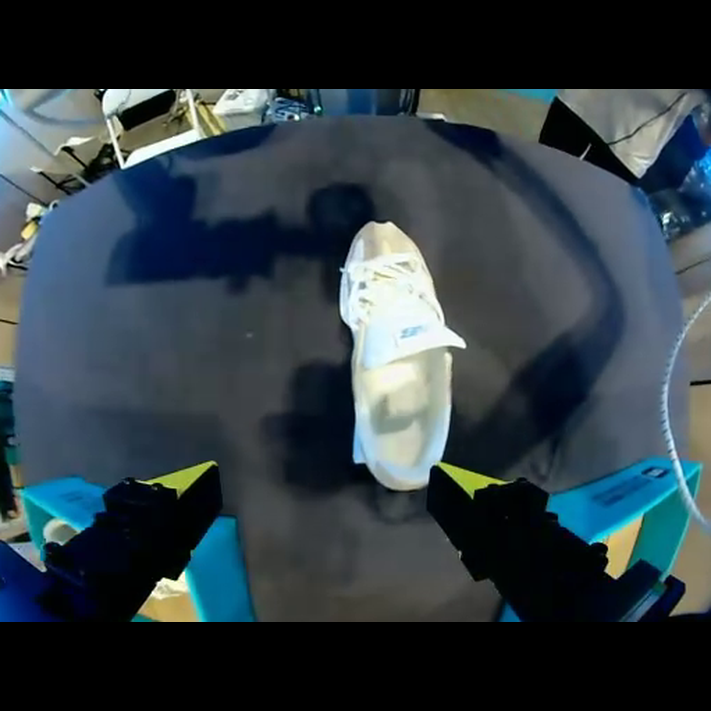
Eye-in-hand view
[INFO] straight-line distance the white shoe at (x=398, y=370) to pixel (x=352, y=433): 12.7 cm
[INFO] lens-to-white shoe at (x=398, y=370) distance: 24.5 cm
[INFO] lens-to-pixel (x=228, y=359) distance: 34.7 cm
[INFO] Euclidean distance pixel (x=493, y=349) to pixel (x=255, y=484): 34.7 cm
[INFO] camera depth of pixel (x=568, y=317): 35.8 cm
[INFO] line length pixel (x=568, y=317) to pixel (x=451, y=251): 21.0 cm
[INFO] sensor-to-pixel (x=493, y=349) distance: 35.1 cm
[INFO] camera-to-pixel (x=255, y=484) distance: 32.9 cm
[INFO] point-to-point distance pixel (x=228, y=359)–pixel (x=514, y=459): 39.5 cm
